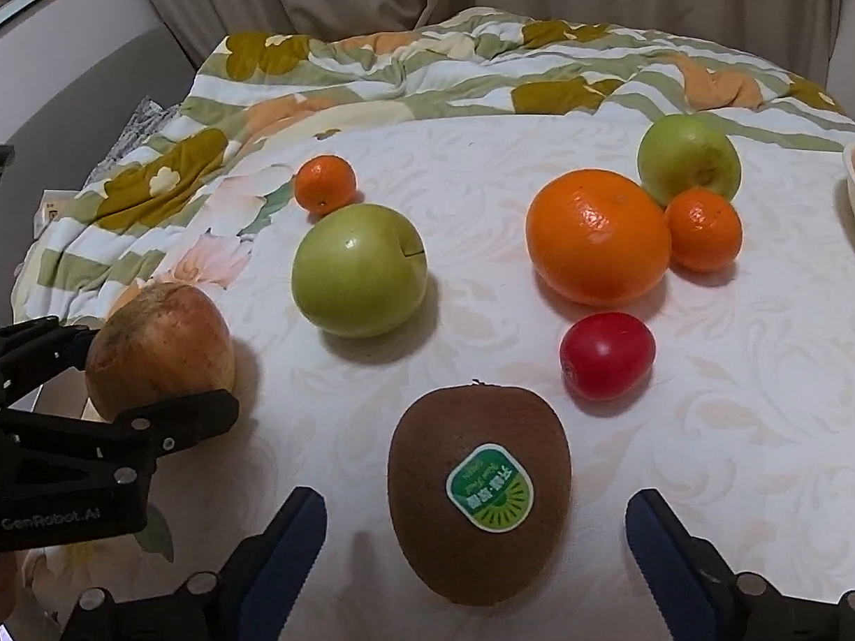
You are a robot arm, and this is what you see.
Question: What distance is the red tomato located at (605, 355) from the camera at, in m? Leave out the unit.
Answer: 0.133

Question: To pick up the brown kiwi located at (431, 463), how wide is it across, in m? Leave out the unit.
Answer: 0.049

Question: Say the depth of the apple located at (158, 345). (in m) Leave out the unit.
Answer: 0.124

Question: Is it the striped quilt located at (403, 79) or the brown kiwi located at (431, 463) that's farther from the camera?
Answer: striped quilt

